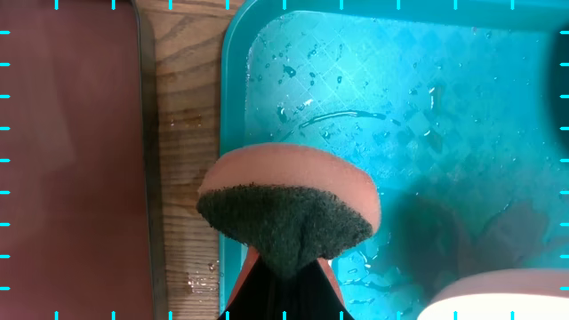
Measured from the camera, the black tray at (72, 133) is 0.183m away.
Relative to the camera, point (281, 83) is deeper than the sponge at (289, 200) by 0.114m.
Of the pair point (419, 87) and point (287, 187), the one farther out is point (419, 87).
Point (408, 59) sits 0.190m from the camera.
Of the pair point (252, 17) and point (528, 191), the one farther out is point (528, 191).
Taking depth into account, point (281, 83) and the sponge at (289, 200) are 0.129m apart.
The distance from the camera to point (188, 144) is 0.193m.
